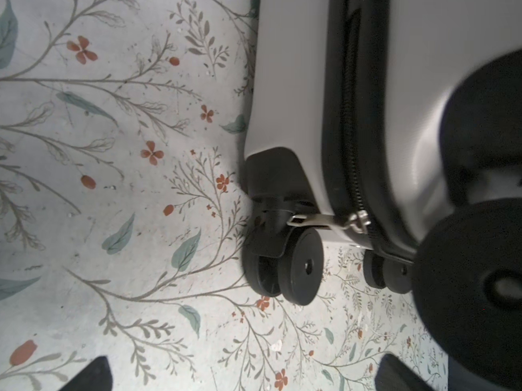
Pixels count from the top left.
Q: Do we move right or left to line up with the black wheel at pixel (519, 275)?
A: Right, as far as I can tell.
